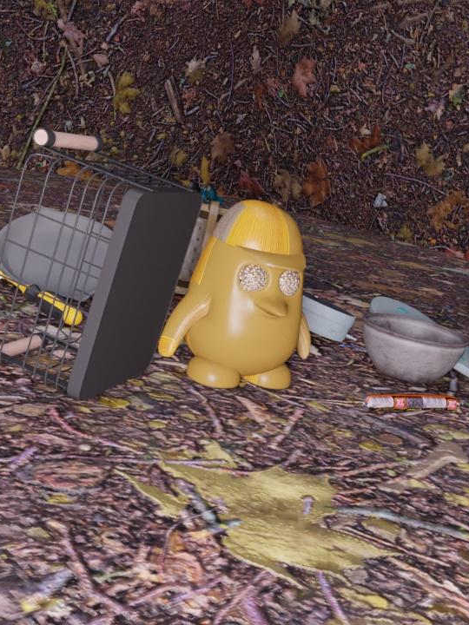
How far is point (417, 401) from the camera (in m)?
0.917
